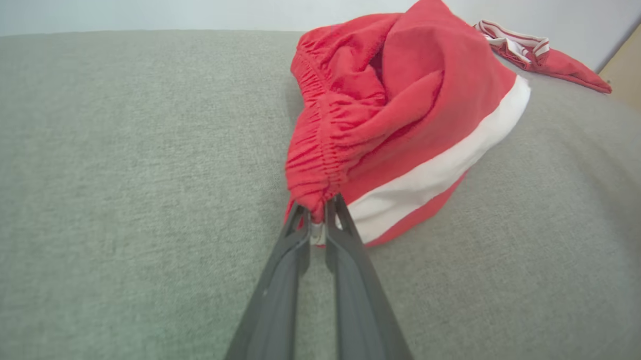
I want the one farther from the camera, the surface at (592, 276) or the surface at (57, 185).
The surface at (592, 276).
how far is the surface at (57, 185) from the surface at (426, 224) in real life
22.1 centimetres.
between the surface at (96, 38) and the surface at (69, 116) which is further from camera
The surface at (96, 38).
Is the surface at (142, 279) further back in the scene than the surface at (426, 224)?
Nope.
